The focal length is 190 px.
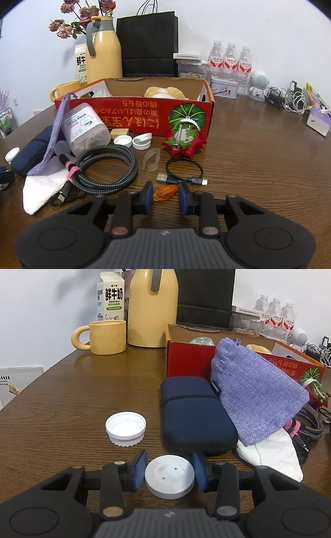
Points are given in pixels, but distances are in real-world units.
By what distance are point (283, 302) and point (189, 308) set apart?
44.5 centimetres

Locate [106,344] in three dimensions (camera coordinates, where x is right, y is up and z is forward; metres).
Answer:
(-0.141, 0.141, 0.437)

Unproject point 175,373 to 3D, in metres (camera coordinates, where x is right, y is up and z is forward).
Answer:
(0.016, 0.048, 0.309)

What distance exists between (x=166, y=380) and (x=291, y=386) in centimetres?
16.3

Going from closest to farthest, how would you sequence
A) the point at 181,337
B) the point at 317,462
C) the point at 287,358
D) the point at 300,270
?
the point at 317,462 → the point at 287,358 → the point at 181,337 → the point at 300,270

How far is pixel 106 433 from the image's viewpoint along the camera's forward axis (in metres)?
0.202

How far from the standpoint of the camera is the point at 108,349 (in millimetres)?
444

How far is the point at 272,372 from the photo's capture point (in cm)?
20.0

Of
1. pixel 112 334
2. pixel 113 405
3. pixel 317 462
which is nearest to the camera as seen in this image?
pixel 317 462

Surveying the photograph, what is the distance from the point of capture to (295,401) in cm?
17.6

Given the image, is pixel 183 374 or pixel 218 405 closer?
pixel 218 405

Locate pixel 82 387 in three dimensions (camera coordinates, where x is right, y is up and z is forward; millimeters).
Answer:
(-135, 25, 294)

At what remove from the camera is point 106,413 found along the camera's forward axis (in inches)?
9.22

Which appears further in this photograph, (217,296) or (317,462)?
(217,296)

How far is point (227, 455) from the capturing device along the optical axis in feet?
0.597

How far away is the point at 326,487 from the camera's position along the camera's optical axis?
13.6cm

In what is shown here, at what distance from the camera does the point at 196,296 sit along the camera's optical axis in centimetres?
57.5

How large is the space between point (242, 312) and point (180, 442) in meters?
0.555

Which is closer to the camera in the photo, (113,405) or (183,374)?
(113,405)

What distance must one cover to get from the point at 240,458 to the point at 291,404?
0.266 ft

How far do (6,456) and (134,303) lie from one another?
463 mm

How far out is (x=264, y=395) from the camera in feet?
0.660

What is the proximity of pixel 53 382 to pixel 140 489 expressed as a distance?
0.883 feet
